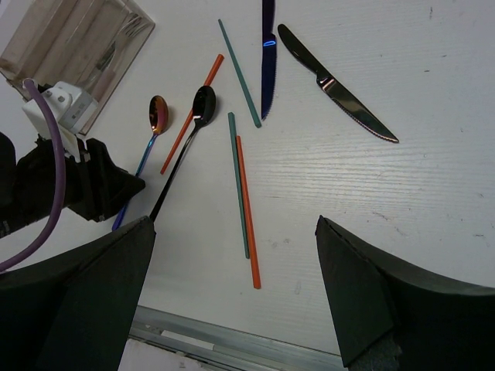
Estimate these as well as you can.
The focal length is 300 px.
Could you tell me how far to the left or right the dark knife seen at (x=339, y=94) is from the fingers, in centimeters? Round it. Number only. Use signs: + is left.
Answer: -11
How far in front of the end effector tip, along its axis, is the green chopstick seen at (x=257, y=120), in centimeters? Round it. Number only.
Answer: 23
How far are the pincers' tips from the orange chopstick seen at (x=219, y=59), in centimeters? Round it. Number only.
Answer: 34
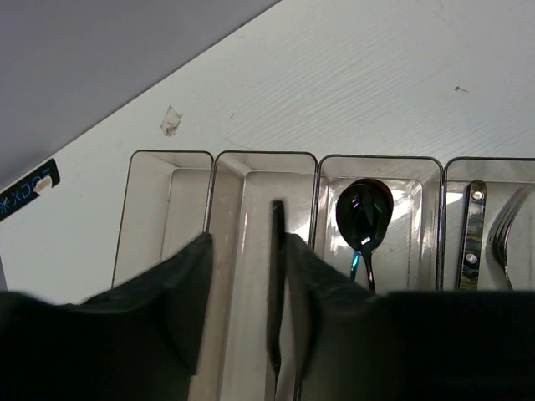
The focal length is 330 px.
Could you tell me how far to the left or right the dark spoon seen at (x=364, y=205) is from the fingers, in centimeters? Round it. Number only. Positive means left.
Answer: -8
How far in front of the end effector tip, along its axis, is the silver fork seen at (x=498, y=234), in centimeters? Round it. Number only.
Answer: 5
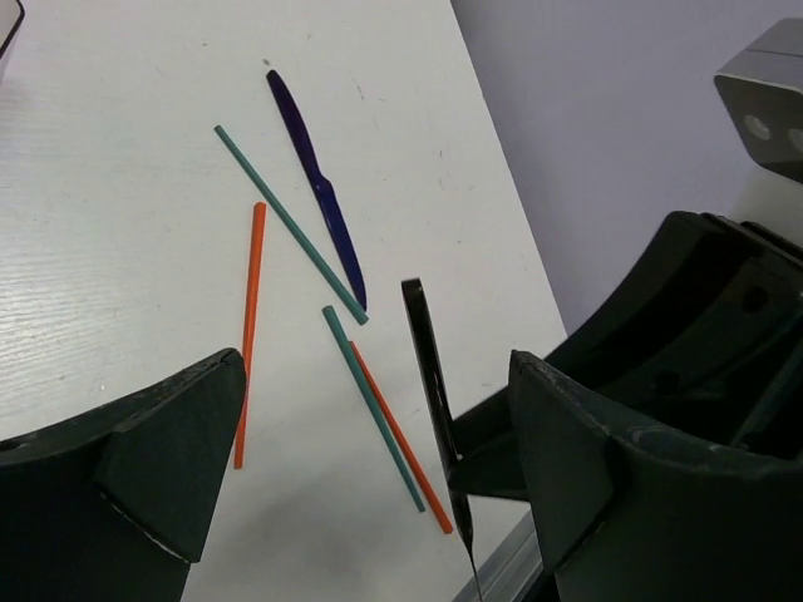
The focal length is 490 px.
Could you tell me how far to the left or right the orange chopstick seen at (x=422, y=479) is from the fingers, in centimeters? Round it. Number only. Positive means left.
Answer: -3
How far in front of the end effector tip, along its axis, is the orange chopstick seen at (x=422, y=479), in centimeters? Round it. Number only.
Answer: 7
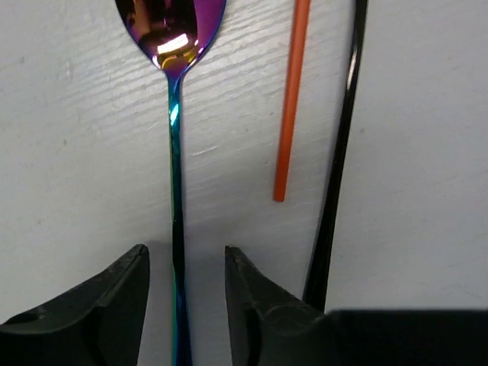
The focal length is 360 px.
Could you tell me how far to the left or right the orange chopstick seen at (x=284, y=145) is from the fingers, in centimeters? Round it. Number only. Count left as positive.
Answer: -4
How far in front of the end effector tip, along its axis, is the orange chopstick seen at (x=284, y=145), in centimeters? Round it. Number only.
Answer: 3
